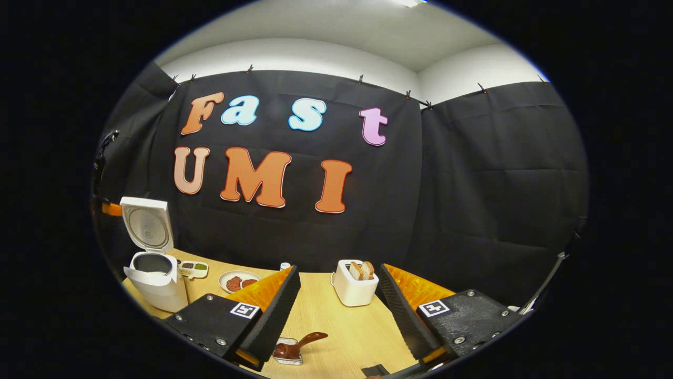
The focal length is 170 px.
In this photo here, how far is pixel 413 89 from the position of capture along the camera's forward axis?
1281mm

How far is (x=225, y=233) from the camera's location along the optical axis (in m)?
0.773

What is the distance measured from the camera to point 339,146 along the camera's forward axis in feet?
2.937

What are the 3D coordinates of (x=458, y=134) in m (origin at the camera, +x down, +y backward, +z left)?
(-0.396, -0.768, -0.727)

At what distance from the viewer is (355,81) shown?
2.986 ft

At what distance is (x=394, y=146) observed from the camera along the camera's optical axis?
97.4 cm

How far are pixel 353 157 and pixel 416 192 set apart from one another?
0.498 m

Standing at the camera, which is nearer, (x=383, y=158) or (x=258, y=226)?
(x=258, y=226)

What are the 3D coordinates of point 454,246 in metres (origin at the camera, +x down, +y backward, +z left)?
(0.320, -0.692, -0.618)

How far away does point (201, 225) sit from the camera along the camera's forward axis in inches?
28.86

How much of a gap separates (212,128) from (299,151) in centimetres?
56.7

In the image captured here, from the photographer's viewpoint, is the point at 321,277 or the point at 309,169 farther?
the point at 309,169

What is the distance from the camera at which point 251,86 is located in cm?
74.1

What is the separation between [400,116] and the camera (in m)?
0.998

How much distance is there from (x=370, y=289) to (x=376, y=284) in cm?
2.9

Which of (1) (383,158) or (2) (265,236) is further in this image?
(1) (383,158)

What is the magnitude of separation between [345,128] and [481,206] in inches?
34.43

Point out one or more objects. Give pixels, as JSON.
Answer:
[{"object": "rice cooker", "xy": [152, 276]}]
